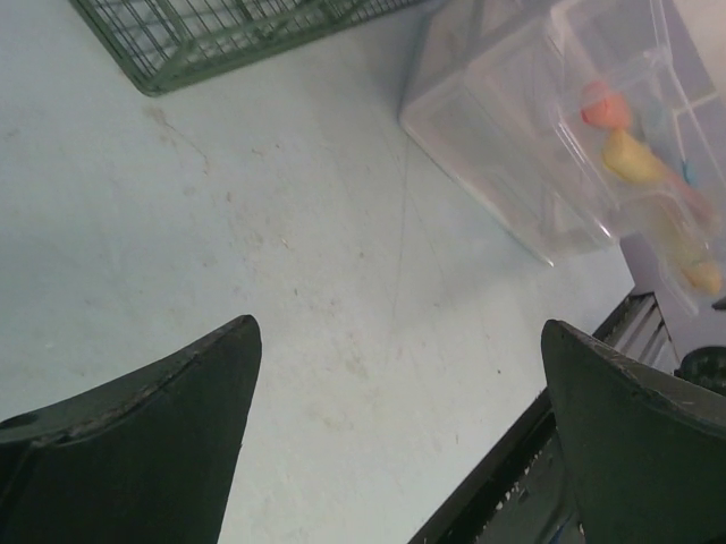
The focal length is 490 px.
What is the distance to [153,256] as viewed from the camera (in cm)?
23.2

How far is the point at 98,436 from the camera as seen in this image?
0.245 feet

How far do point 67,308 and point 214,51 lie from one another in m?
0.168

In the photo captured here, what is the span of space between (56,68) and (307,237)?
5.61 inches

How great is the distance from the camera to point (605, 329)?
0.563 meters

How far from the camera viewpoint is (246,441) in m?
0.236

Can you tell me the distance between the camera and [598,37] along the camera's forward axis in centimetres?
31.9

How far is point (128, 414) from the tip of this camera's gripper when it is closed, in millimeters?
82

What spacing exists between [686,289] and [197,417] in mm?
366

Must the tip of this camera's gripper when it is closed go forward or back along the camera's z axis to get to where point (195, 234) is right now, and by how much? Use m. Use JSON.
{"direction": "forward", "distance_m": 0.100}

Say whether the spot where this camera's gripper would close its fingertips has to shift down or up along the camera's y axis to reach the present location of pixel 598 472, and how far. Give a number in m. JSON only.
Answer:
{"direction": "down", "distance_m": 0.026}

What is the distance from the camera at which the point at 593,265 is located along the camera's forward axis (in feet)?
1.934

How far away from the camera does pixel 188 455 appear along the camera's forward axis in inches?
4.09

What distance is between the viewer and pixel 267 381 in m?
0.252

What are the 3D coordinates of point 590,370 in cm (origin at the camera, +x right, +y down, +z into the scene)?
(5.2, 2.2, 10.7)

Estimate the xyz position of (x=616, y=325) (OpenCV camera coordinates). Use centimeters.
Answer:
(32.0, 6.8, 58.8)

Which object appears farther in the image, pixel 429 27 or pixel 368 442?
pixel 429 27

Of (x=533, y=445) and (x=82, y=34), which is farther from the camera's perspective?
(x=533, y=445)

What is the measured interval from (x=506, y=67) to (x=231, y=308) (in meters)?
0.246

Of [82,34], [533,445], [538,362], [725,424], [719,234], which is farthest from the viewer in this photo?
[538,362]

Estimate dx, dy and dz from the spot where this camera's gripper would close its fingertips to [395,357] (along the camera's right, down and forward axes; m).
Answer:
(0.010, 0.037, 0.168)

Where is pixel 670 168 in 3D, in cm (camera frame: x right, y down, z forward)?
(19.0, -6.4, 28.3)

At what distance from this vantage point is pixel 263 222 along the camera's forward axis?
0.279m

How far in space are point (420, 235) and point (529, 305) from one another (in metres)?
0.153

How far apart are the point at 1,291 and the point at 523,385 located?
1.176 ft

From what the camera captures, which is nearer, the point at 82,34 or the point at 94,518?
the point at 94,518

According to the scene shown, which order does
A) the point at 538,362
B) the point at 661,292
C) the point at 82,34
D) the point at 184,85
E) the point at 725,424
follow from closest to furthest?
the point at 725,424 < the point at 82,34 < the point at 184,85 < the point at 538,362 < the point at 661,292
